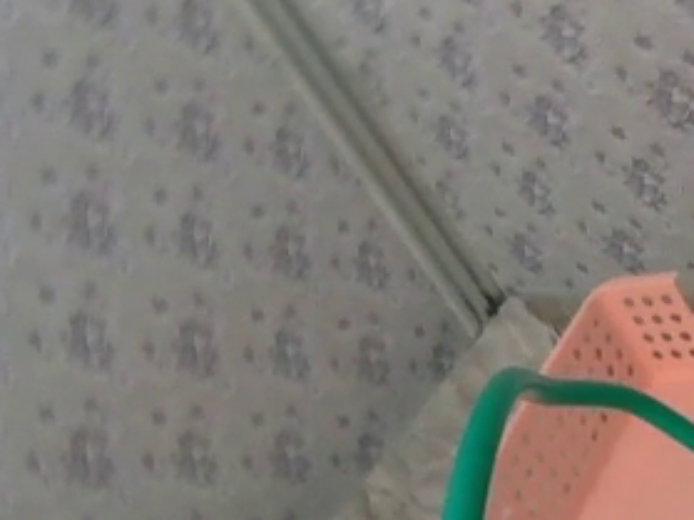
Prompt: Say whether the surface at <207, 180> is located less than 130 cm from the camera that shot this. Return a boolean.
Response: true

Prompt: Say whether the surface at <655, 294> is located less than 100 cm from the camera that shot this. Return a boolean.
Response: true

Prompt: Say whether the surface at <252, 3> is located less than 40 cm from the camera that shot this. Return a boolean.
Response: false

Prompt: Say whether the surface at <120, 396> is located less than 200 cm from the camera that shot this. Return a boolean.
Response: true

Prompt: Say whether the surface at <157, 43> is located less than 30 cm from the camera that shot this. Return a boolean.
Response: false

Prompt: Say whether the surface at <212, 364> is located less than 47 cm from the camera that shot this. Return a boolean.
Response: false

